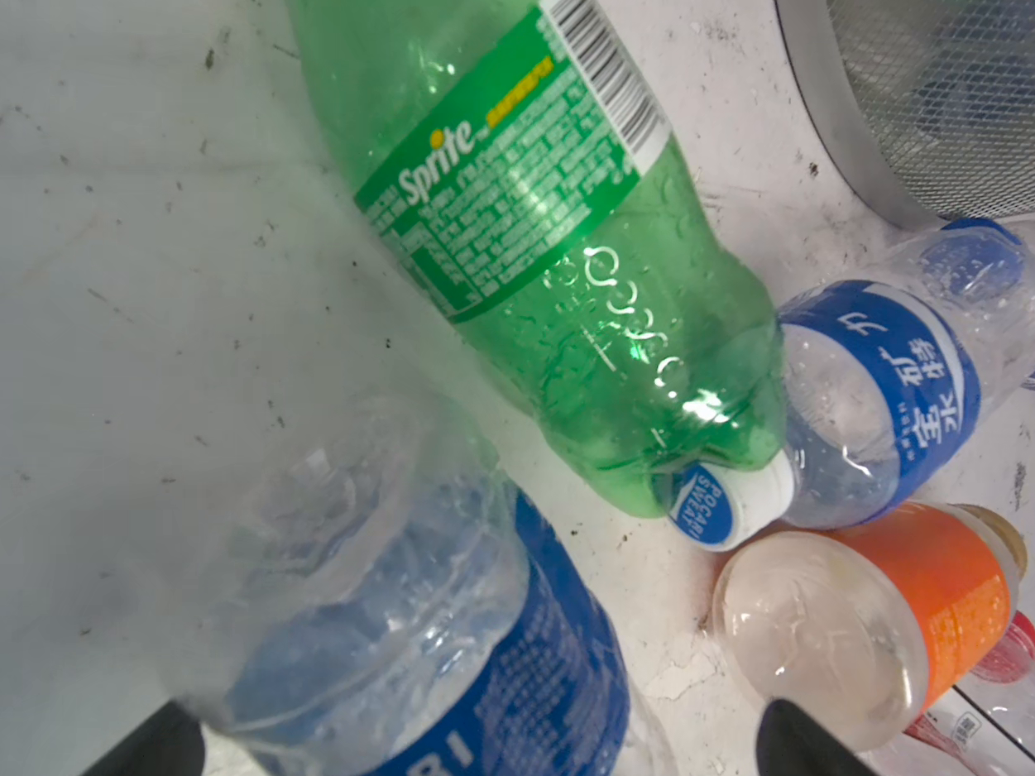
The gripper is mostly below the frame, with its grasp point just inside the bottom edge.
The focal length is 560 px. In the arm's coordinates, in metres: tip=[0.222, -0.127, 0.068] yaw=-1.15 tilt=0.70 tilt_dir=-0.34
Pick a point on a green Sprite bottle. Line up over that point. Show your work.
Green Sprite bottle: at (496, 131)
Where the gripper would land: (480, 739)
Error right in the picture ≈ 0.001 m
Error up in the picture ≈ 0.095 m
Picture right, in the arm's axes = (cos(yaw), sin(yaw)) = (cos(-1.15), sin(-1.15)) = (0.408, -0.913)
Picture up, in the arm's axes = (-sin(yaw), cos(yaw)) = (0.913, 0.408)
Move = error right * picture right + error up * picture up = 0.001 * (0.408, -0.913) + 0.095 * (0.913, 0.408) = (0.087, 0.038) m
Target = tip + move = (0.222, -0.127) + (0.087, 0.038) = (0.309, -0.089) m
Distance to move = sqrt(0.087^2 + 0.038^2) = 0.095 m
Lined up already (within 0.02 m)? 0.095 >= 0.02, so no
